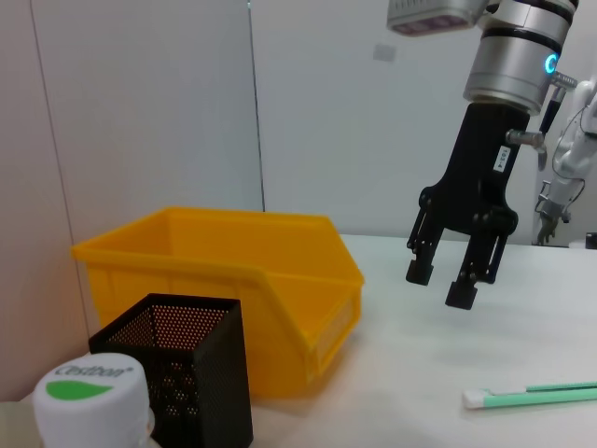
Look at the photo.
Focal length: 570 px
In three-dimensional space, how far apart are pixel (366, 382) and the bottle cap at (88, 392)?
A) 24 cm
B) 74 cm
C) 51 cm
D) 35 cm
D) 35 cm
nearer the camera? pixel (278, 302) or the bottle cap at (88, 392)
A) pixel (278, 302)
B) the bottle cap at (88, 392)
B) the bottle cap at (88, 392)
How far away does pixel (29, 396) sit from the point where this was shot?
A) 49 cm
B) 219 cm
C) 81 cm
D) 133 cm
A) 49 cm
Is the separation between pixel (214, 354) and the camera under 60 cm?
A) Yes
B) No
A) Yes
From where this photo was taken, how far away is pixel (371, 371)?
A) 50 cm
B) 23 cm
A) 50 cm
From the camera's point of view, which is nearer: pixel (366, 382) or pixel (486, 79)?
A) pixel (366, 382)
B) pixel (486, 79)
B) pixel (486, 79)
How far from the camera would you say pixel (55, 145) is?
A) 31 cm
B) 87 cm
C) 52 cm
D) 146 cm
C) 52 cm
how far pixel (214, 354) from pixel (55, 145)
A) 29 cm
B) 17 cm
A) 29 cm
